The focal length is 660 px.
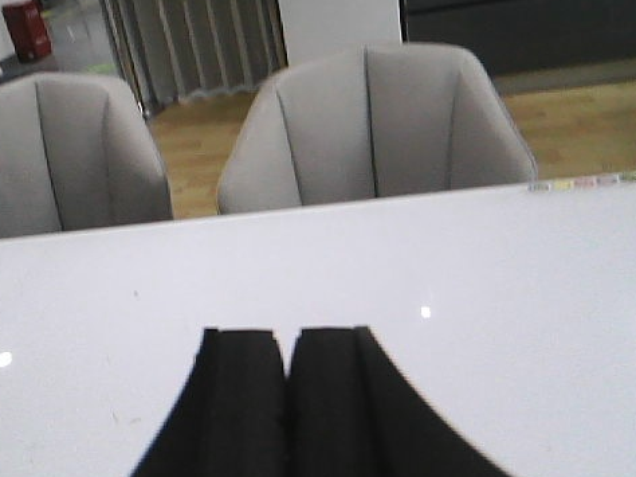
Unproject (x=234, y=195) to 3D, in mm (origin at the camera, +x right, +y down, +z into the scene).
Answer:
(-132, -67, 1028)

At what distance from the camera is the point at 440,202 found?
2.951ft

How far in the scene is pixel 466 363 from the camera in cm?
62.3

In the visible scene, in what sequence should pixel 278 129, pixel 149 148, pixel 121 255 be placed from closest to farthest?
pixel 121 255
pixel 278 129
pixel 149 148

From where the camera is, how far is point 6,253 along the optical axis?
94.3 cm

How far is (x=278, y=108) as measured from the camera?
1071 mm

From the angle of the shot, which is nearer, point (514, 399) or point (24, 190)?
point (514, 399)

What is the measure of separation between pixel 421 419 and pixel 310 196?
1012 millimetres

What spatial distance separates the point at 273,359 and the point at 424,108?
981mm

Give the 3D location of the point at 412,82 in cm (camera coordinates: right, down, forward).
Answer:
(15.0, -24.7, 104.9)

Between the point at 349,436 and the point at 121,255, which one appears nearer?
the point at 349,436

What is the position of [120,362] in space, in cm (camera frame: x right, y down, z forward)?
(-20.7, 12.9, 68.9)

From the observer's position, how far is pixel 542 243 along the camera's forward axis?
0.78 metres

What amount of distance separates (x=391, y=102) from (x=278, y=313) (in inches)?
19.06

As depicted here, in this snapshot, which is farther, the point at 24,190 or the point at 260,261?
the point at 24,190

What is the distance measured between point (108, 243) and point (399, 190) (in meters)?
0.47

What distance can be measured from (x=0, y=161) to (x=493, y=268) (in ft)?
3.09

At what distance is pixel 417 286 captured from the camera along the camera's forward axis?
737 millimetres

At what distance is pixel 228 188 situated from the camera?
1028 millimetres

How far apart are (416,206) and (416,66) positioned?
27.3cm

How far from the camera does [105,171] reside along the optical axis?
3.959 feet

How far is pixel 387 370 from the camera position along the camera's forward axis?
0.347ft

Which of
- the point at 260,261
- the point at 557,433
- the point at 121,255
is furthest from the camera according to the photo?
the point at 121,255
